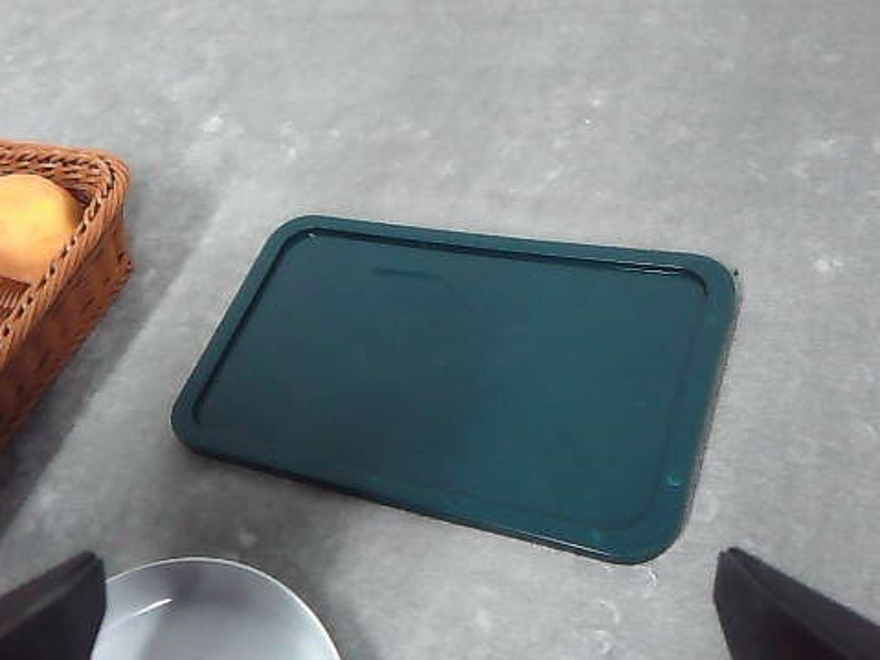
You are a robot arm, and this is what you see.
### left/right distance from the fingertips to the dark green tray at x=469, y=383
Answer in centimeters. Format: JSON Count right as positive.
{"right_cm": 3}

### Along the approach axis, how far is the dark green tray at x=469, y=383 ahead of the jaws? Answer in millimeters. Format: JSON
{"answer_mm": 280}

